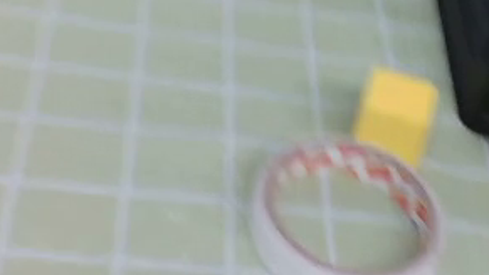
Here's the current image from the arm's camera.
The estimated width of the yellow block is 3.6 cm.
